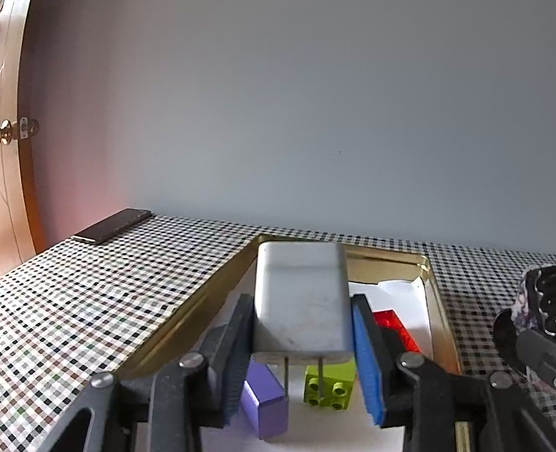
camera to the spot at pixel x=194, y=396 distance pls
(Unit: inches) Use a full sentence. The camera is separated from the spot at pixel x=194, y=396 by 2.6 inches.
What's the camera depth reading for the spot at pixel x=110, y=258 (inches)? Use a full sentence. The spot at pixel x=110, y=258 appears at a camera distance of 14.7 inches.
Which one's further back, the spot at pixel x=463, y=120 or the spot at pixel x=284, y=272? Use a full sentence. Given the spot at pixel x=463, y=120 and the spot at pixel x=284, y=272, the farther one from the lens is the spot at pixel x=463, y=120.
